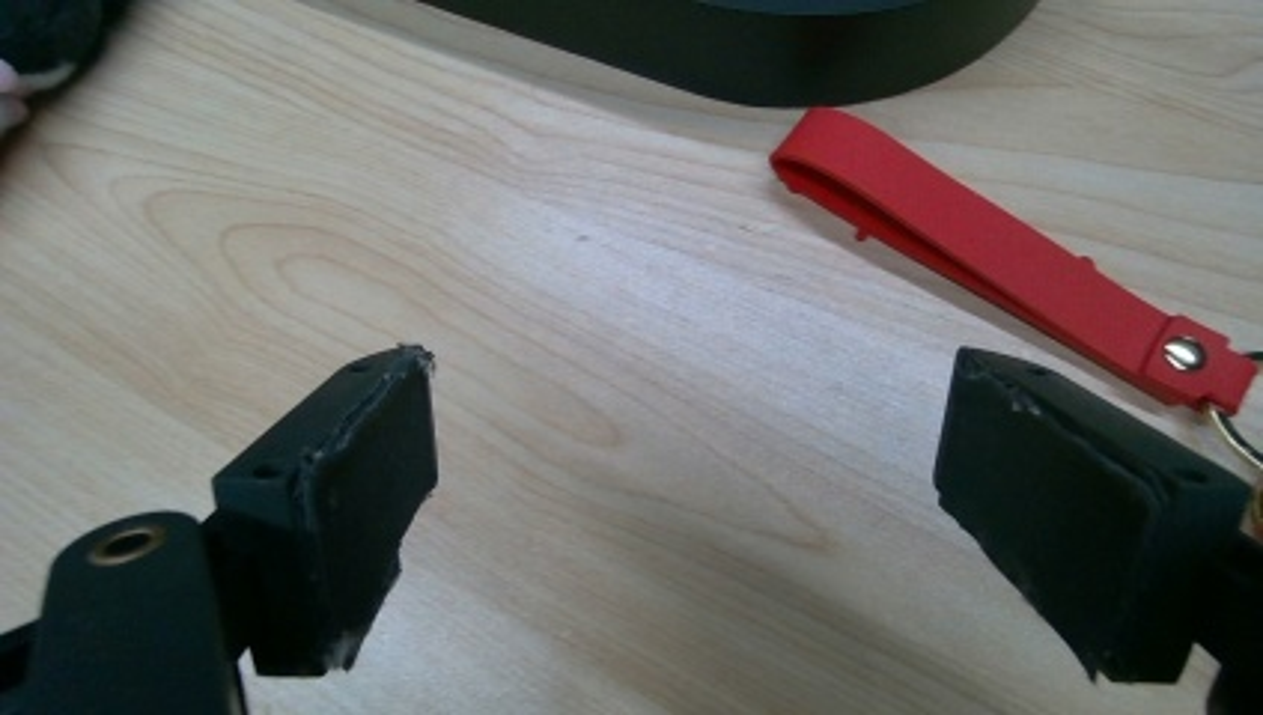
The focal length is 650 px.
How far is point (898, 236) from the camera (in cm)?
15.1
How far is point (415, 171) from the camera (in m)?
0.177
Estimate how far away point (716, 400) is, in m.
0.144
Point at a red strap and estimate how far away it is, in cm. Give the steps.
Location: (838, 162)
Edges: (791, 137), (1238, 405)
Span in the image = √((1238 - 791)² + (405 - 137)²) = 521 px
Actual span ≈ 10.6 cm
Distance from the camera = focal length × actual span / span in the image = 650 × 10.6 / 521 = 13.2 cm
